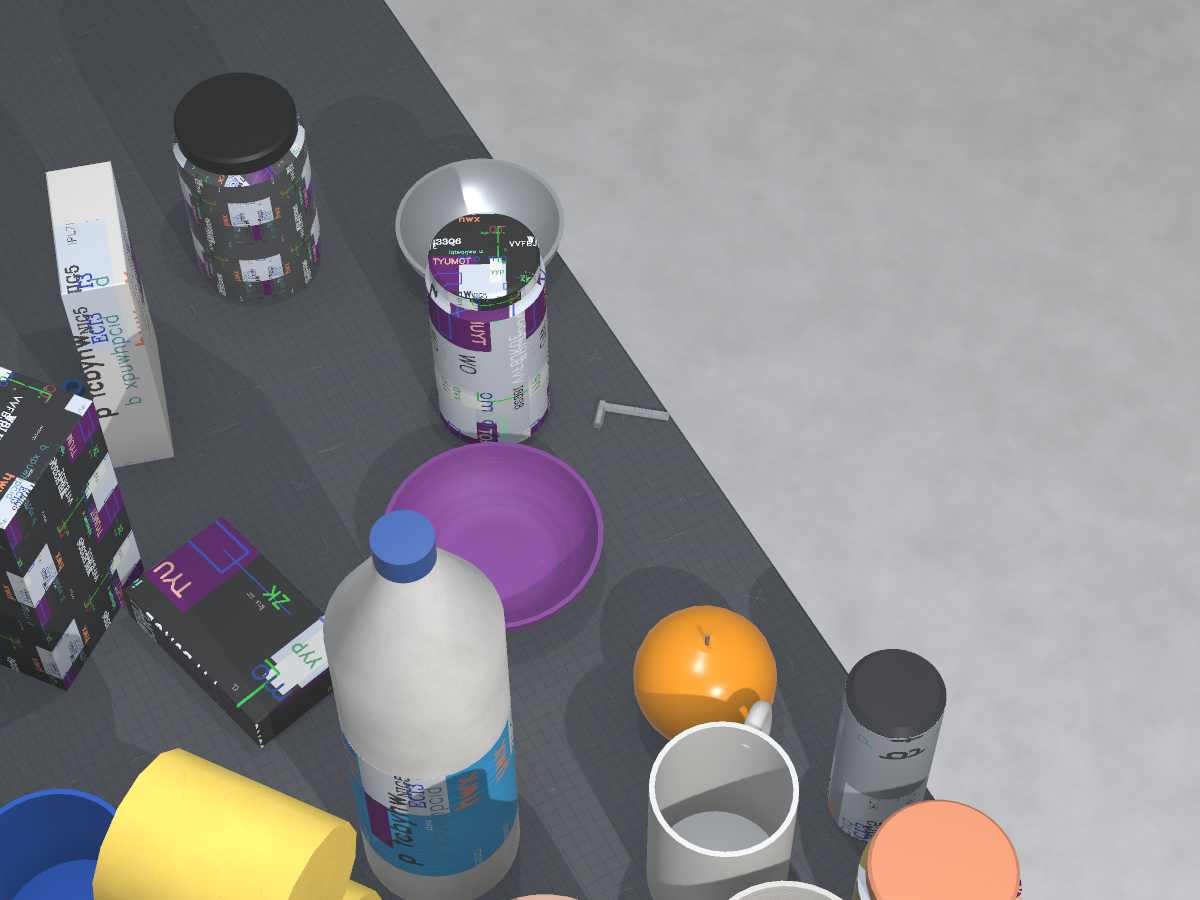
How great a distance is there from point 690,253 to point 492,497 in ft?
3.65

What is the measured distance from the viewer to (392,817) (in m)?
1.24

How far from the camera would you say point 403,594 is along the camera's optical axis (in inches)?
43.44

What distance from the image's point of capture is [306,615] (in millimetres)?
1395

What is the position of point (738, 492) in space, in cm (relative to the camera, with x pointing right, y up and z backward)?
(13.7, -4.2, -237.0)

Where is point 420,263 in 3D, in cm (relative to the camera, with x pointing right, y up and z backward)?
(-11.7, 12.2, -156.3)

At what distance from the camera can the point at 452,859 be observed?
1.28 m

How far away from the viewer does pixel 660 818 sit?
1.24m

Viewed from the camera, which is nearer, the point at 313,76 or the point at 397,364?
the point at 397,364

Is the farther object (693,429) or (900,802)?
(693,429)

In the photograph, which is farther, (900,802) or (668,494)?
(668,494)

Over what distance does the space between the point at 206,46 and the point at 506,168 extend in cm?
26.3

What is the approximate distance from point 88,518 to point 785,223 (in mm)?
1342

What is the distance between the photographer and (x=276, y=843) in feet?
3.40

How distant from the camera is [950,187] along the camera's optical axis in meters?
2.60

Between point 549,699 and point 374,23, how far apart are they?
56.4 centimetres

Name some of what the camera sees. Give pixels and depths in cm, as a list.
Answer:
- bottle (425, 714): 114.1 cm
- box (109, 313): 137.0 cm

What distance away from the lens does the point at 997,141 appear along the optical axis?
2.63m
